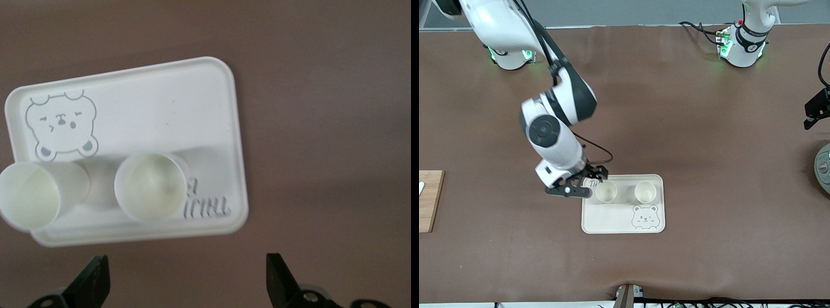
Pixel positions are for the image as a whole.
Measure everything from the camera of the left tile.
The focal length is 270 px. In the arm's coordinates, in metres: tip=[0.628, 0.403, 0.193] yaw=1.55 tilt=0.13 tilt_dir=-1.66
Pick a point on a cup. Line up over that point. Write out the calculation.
Cup: at (150, 186)
Where the gripper would land: (215, 192)
Gap right in the image: about -0.086 m
Gap up in the image: about 0.006 m
Image right, in the arm's axes = (cos(yaw), sin(yaw)) = (cos(1.55), sin(1.55)) = (0.021, 1.000)
Image up, in the arm's axes = (-sin(yaw), cos(yaw)) = (-1.000, 0.021)
Move = gap right * image right + gap up * image up = -0.086 * (0.021, 1.000) + 0.006 * (-1.000, 0.021) = (-0.008, -0.086) m
New position = tip + move = (0.628, 0.403) + (-0.008, -0.086) = (0.620, 0.317) m
Length of the move = sqrt((-0.008)^2 + (-0.086)^2) = 0.086 m
Already lined up (within 0.02 m)? 0.086 >= 0.02, so no
